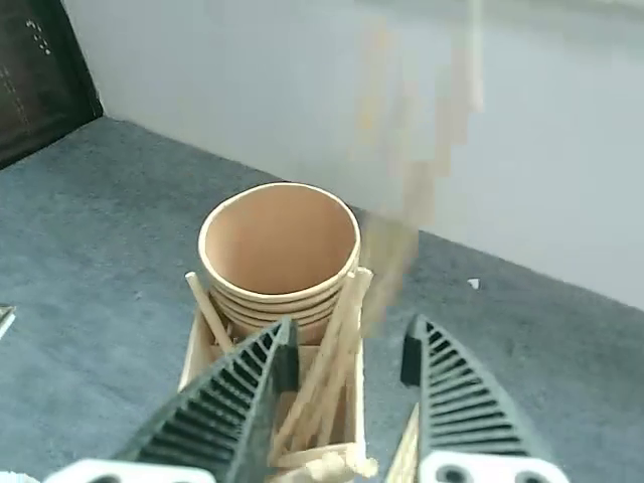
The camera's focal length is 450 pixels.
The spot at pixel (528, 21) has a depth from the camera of 12.3 inches.
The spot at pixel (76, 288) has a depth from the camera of 16.7 inches.
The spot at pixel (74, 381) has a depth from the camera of 13.9 inches.
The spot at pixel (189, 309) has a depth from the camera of 16.0 inches.
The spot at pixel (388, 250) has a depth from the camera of 18.1 inches.
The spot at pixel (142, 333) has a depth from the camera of 15.2 inches.
